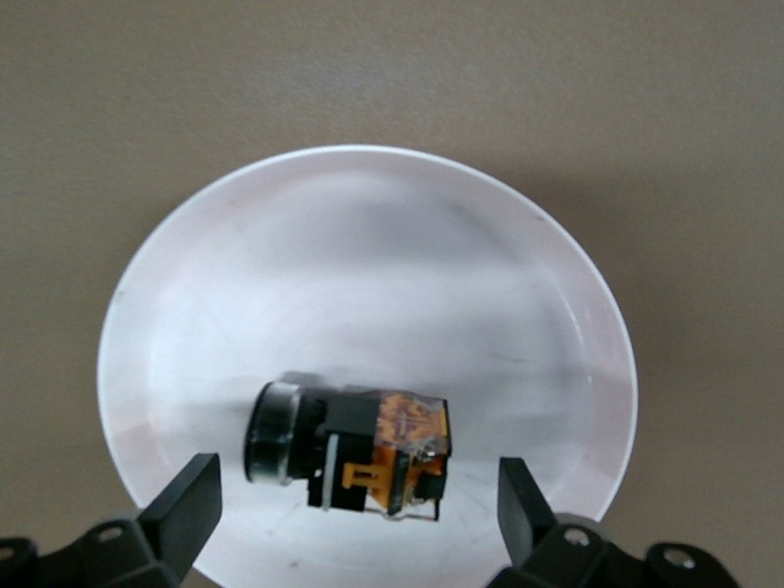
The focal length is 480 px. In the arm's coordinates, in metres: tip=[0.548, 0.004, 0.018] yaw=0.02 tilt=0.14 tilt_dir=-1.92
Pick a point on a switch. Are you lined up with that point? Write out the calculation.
Switch: at (369, 452)
Going straight down, the gripper lands at: (363, 468)
Offset right in the picture ≈ 0.003 m
Offset up in the picture ≈ 0.012 m
Picture right, in the arm's axes = (cos(yaw), sin(yaw)) = (cos(0.02), sin(0.02)) = (1.000, 0.020)
Picture up, in the arm's axes = (-sin(yaw), cos(yaw)) = (-0.020, 1.000)
Move = offset right × picture right + offset up × picture up = 0.003 × (1.000, 0.020) + 0.012 × (-0.020, 1.000) = (0.003, 0.012) m
New position = tip + move = (0.548, 0.004) + (0.003, 0.012) = (0.551, 0.016) m
Distance to move = √(0.003² + 0.012²) = 0.012 m
Lined up (within 0.02 m)? 0.012 < 0.02, so yes
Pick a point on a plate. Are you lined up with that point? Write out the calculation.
Plate: at (369, 257)
Going straight down, the gripper lands at: (363, 468)
Offset right in the picture ≈ 0.001 m
Offset up in the picture ≈ 0.070 m
Picture right, in the arm's axes = (cos(yaw), sin(yaw)) = (cos(0.02), sin(0.02)) = (1.000, 0.020)
Picture up, in the arm's axes = (-sin(yaw), cos(yaw)) = (-0.020, 1.000)
Move = offset right × picture right + offset up × picture up = 0.001 × (1.000, 0.020) + 0.070 × (-0.020, 1.000) = (0.000, 0.070) m
New position = tip + move = (0.548, 0.004) + (0.000, 0.070) = (0.548, 0.074) m
Distance to move = √(0.000² + 0.070²) = 0.070 m
Lined up (within 0.02 m)? 0.070 ≥ 0.02, so no
